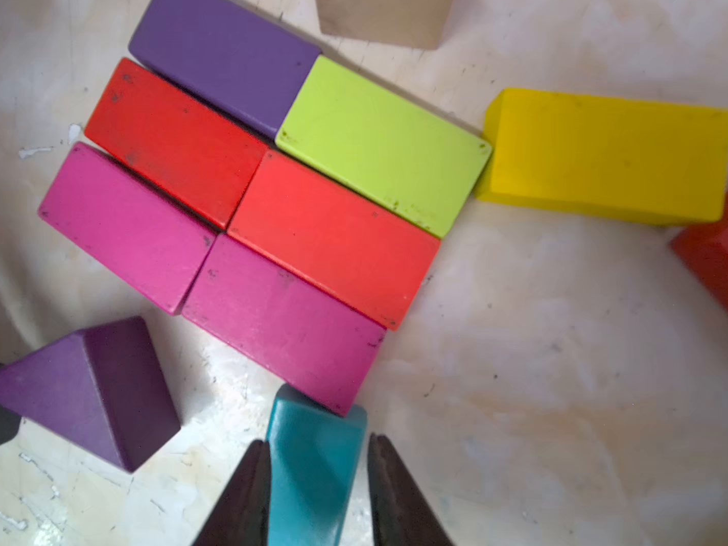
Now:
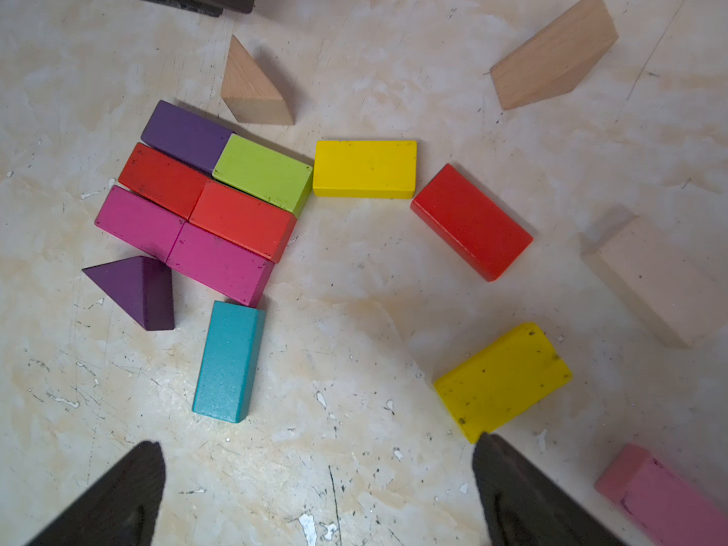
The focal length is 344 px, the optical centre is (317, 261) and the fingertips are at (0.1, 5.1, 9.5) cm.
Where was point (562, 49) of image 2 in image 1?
out of view
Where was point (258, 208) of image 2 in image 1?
[372, 222]
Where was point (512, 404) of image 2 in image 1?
out of view
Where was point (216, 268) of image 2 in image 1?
[282, 335]
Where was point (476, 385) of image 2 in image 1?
out of view
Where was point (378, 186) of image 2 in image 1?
[635, 202]
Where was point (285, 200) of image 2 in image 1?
[430, 211]
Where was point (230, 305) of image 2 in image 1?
[306, 409]
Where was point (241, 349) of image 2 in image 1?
[330, 496]
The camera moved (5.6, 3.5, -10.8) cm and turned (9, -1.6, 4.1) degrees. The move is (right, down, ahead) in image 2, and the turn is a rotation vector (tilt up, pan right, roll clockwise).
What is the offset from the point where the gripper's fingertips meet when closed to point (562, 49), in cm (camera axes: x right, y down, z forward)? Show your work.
Match in image 1: out of view, so can't triangulate
Depth by eye ≈ 18.8 cm
Right of the camera ≈ 13.5 cm
Down from the camera ≈ -10.8 cm
From the fingertips = (right, down, depth) - fingertips = (13.5, -10.8, 18.8) - (0.1, 5.1, 9.5) = (13.4, -15.9, 9.3) cm
Between the fingers? no
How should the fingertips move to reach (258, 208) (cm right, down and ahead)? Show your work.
Match in image 1: (372, 222)
Lens distortion: small
Corrected for the turn = (372, 222) rotated by (-9, 1.6, -4.1) degrees = (381, 272)
Disparity in x = 381 - 258 = 123 px
Pixels from centre = 381 - 317 = 64 px
Depth = (focal length * move right - pixels from centre * move ahead) / disparity = (344 * 5.6 - 64 * (-10.8)) / 123 = (1926.4 - (-691.2)) / 123 = 2617.6 / 123 = 21.3 cm
Right of the camera ≈ -3.6 cm
Down from the camera ≈ -3.0 cm
From the fingertips = (right, down, depth) - fingertips = (-3.6, -3.0, 21.3) - (0.1, 5.1, 9.5) = (-3.7, -8.1, 11.8) cm
Between the fingers? no
